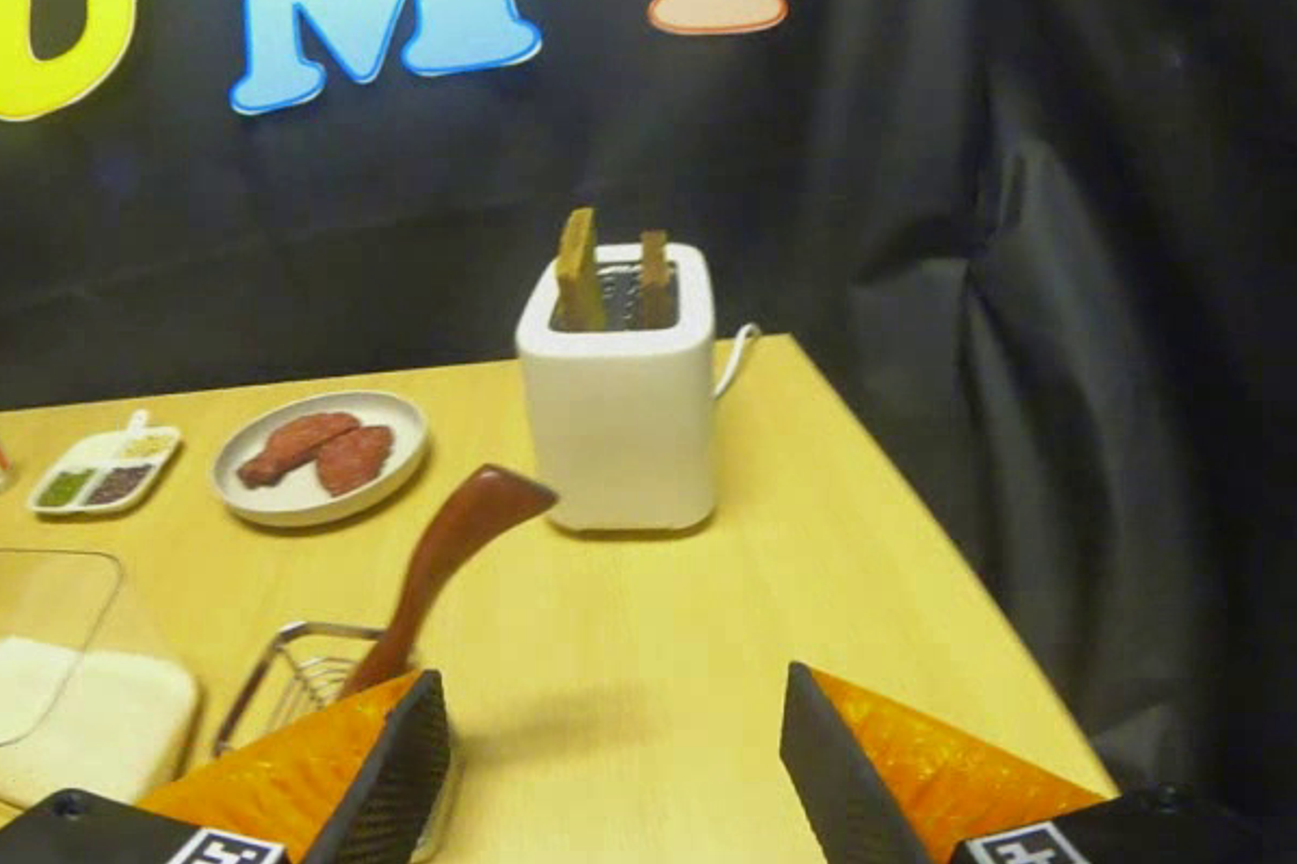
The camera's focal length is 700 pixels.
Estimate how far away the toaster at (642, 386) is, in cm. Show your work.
Physical span ≈ 11.5 cm
Endpoints: (525, 388), (711, 385)
Span in pixels = √((711 - 525)² + (388 - 385)²) = 186 px
Distance from the camera = focal length · physical span / span in pixels = 700 · 11.5 / 186 = 43.3 cm
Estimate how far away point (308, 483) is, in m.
0.56
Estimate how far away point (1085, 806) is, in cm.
6.9
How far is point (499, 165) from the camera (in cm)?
72.0
